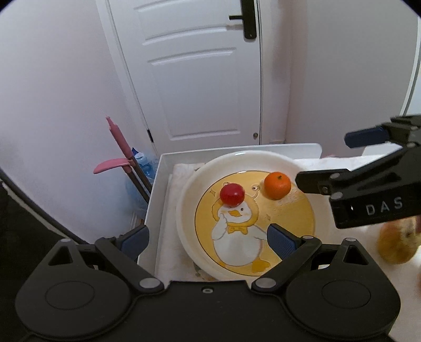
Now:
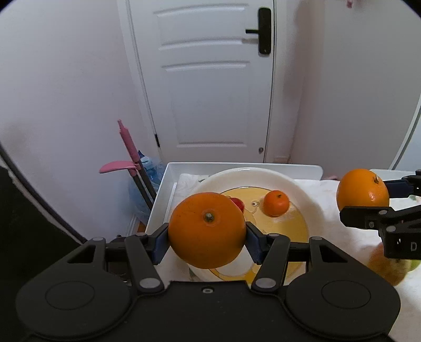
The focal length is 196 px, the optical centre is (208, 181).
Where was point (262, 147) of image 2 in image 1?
[257, 133]
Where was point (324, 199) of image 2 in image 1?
hidden
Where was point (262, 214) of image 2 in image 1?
[264, 198]
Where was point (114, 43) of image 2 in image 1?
[97, 43]
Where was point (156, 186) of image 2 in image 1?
[153, 181]
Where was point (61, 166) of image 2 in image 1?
[55, 172]
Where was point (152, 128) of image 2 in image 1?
[144, 124]
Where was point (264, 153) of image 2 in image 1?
[259, 138]
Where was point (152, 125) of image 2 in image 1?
[143, 121]
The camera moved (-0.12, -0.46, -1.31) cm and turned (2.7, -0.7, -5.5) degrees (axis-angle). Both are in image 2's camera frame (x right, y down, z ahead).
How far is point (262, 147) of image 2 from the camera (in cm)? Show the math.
Match in image 1: (257, 133)
Lens distortion: small
Without the rotation = (257, 133) rotated by (-2.7, 0.7, 5.5) degrees = (263, 148)
Parallax in x = 263 - 262 = 1 px, too small to triangulate
Depth by eye ≈ 131.6 cm
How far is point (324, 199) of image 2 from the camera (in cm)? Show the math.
Match in image 1: hidden, so can't triangulate
Depth by eye ≈ 29.1 cm
